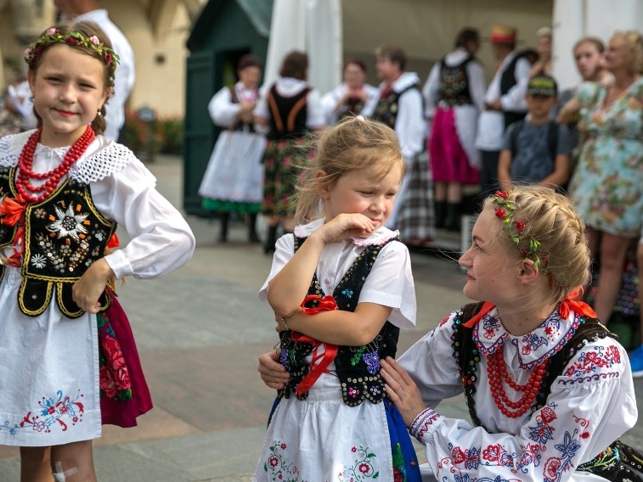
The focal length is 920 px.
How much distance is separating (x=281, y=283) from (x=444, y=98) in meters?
7.45

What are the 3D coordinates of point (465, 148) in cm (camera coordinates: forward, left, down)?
(935, -145, -93)

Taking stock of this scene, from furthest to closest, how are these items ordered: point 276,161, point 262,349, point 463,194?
1. point 463,194
2. point 276,161
3. point 262,349

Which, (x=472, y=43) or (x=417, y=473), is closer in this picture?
(x=417, y=473)

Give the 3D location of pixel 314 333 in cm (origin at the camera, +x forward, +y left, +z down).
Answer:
(228, 2, 23)

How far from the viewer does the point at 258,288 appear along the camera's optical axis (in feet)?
23.6

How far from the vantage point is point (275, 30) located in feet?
31.3

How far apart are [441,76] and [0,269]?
7.29 meters

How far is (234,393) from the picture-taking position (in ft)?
14.4

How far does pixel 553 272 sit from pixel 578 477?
0.54m

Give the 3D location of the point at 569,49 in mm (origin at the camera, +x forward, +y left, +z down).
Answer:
(6601, -1774, -1370)

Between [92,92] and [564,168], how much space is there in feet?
13.8

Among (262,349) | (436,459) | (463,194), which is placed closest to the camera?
(436,459)

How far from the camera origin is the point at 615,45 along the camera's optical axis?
5277mm

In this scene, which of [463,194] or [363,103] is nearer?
[363,103]

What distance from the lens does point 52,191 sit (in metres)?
2.61

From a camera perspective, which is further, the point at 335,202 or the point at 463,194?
the point at 463,194

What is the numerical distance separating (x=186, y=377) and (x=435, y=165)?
556 cm

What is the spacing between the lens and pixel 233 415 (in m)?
4.08

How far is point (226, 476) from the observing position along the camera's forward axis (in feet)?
11.0

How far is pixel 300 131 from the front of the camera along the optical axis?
327 inches

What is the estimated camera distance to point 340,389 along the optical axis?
2.33 metres

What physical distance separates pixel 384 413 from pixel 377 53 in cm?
619
